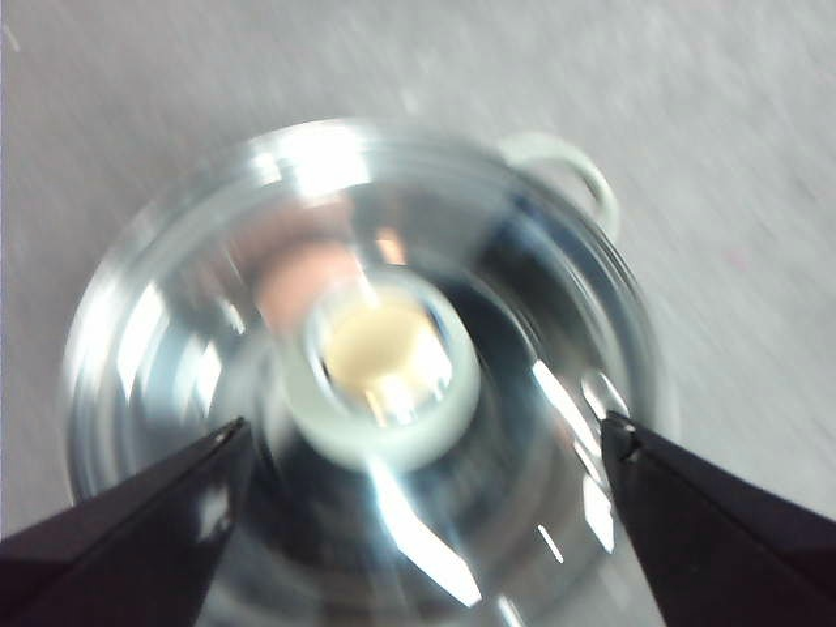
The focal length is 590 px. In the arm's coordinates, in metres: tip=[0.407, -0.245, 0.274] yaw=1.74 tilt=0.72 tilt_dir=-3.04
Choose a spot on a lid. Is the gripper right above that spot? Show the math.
Lid: pixel (370, 290)
Where the gripper would land: (404, 510)
Offset right in the image ~ -0.017 m
Offset up in the image ~ 0.064 m
Image right, in the arm's axes = (cos(yaw), sin(yaw)) = (cos(1.74), sin(1.74)) = (-0.168, 0.986)
Image up, in the arm's axes = (-sin(yaw), cos(yaw)) = (-0.986, -0.168)
Move = offset right * image right + offset up * image up = -0.017 * (-0.168, 0.986) + 0.064 * (-0.986, -0.168) = (-0.060, -0.028) m
Goal = tip + move = (0.407, -0.245) + (-0.060, -0.028) = (0.347, -0.273) m
Length of the move = sqrt((-0.060)**2 + (-0.028)**2) = 0.066 m
Lined up (within 0.02 m)? 0.066 >= 0.02, so no
